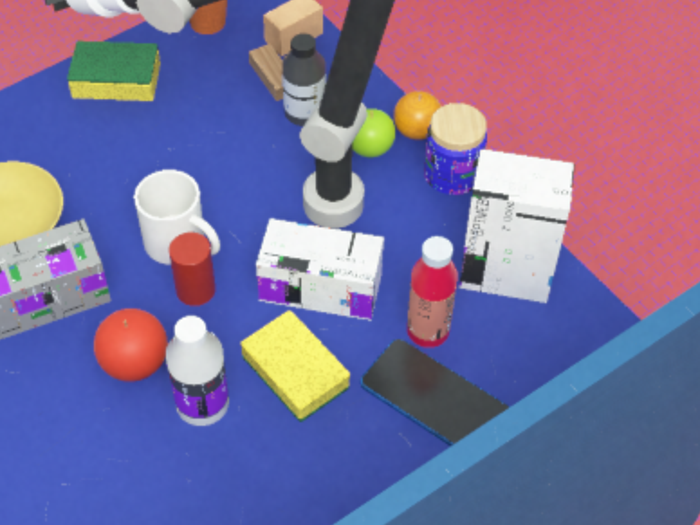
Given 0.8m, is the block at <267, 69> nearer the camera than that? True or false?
false
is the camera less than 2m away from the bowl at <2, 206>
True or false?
true
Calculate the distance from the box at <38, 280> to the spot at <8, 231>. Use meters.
0.16m
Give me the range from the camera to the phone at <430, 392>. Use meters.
1.34m
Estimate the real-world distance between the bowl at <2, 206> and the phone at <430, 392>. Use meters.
0.56m
